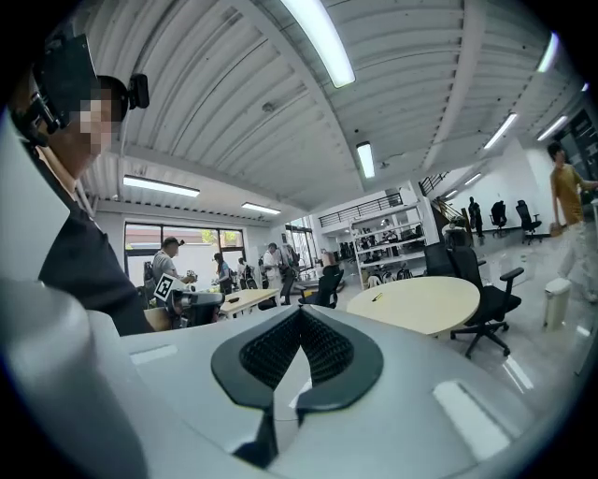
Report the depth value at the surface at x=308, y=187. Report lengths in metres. approx. 3.53 metres
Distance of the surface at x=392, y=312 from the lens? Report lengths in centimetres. approx. 76 centimetres
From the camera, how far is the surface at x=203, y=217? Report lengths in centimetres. approx. 347 centimetres
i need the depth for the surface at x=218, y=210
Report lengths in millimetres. approx. 3664 millimetres
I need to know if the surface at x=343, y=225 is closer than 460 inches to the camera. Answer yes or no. yes
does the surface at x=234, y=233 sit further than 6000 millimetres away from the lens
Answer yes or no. no
